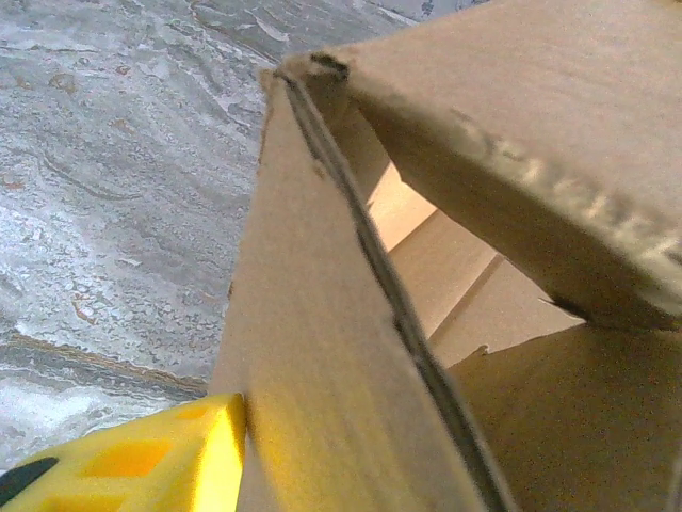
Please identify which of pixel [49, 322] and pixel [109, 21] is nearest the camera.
pixel [49, 322]

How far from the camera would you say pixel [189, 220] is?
21.7 cm

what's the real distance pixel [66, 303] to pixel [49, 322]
1.0 cm

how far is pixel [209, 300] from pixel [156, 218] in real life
5.2 cm

